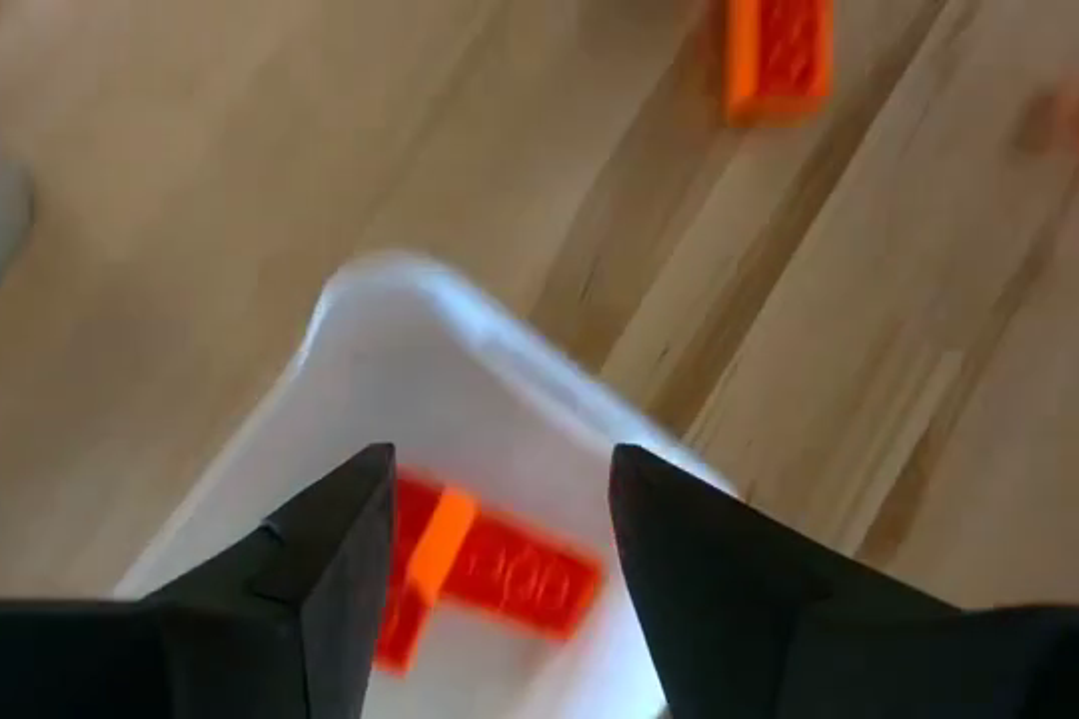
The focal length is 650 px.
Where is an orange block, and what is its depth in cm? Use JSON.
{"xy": [780, 28], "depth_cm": 25.5}
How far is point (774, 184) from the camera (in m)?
0.271
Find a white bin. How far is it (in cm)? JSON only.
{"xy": [420, 372], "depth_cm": 25.1}
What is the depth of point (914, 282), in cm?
27.6
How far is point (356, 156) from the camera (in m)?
0.253
